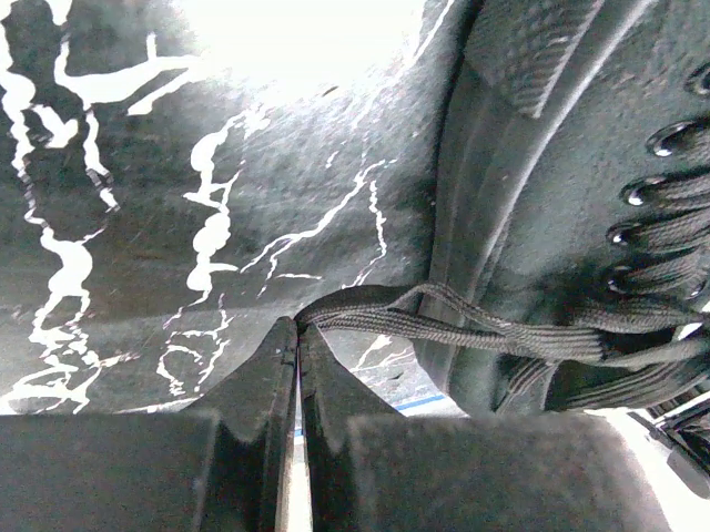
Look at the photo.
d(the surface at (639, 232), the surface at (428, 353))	101 mm.
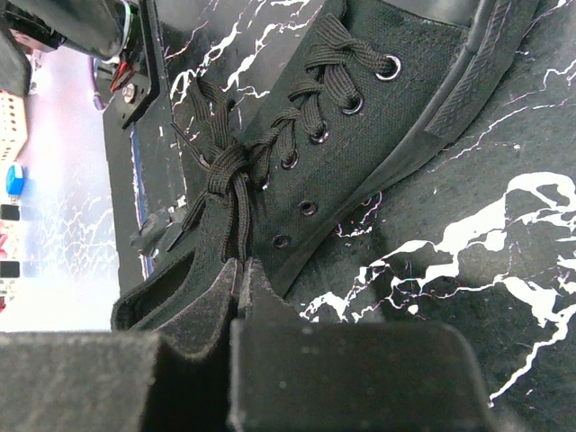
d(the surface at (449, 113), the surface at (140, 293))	168 mm.
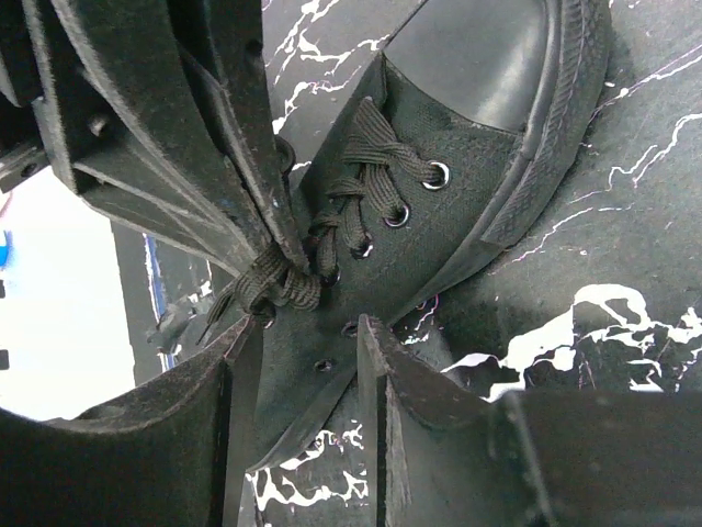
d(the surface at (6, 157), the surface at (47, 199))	492 mm.
